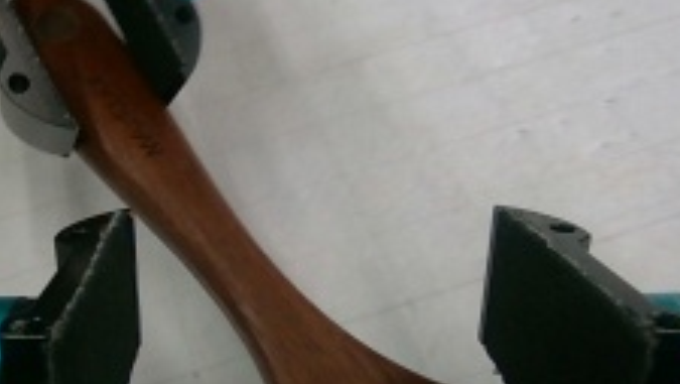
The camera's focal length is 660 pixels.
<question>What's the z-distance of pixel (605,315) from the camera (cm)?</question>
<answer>7</answer>
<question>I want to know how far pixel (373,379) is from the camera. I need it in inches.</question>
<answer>3</answer>
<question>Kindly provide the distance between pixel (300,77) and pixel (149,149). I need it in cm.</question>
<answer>8</answer>
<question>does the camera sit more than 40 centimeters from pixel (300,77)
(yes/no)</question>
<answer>no</answer>
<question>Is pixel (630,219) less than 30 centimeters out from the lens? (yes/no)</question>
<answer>yes</answer>
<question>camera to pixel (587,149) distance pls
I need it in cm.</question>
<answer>17</answer>
